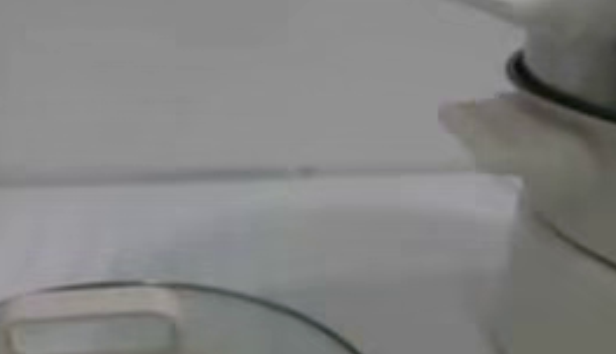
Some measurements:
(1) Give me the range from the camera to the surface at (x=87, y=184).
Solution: 0.663 m.
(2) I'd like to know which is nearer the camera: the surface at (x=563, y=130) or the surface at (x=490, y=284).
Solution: The surface at (x=563, y=130).
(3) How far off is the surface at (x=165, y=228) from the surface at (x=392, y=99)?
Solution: 0.229 m.
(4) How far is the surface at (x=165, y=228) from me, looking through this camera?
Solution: 0.575 m.
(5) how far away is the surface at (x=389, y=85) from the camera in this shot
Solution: 0.673 m.
